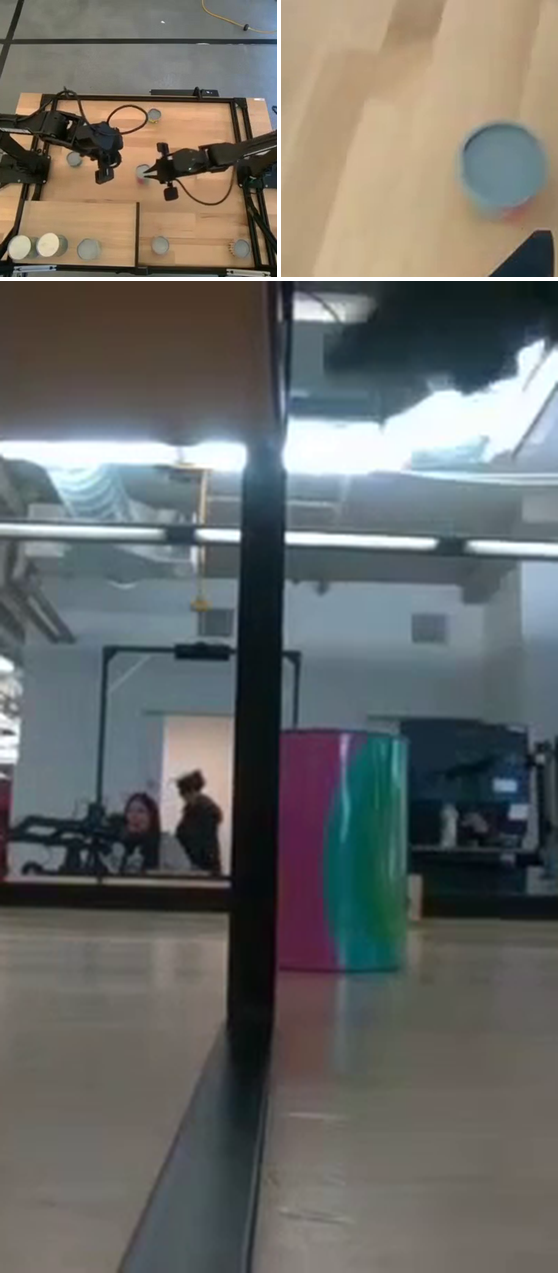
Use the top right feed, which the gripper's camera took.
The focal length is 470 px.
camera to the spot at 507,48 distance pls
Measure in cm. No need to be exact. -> 46 cm
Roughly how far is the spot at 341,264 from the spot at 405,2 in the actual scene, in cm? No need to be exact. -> 26 cm
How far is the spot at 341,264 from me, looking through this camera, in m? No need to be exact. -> 0.41 m
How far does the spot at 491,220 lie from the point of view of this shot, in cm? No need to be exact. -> 41 cm
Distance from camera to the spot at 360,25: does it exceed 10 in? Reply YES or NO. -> YES
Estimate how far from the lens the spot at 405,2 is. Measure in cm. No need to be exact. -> 49 cm
